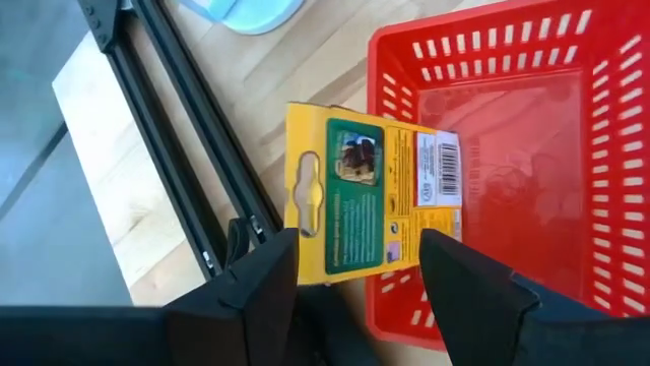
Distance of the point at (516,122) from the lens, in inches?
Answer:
7.2 in
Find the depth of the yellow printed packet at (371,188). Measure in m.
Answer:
0.144 m
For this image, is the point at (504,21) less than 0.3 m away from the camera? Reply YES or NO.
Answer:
YES
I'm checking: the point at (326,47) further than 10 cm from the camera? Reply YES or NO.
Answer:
YES
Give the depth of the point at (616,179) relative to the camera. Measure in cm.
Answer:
14.7 cm
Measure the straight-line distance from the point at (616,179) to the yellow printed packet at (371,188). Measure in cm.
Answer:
11.2 cm
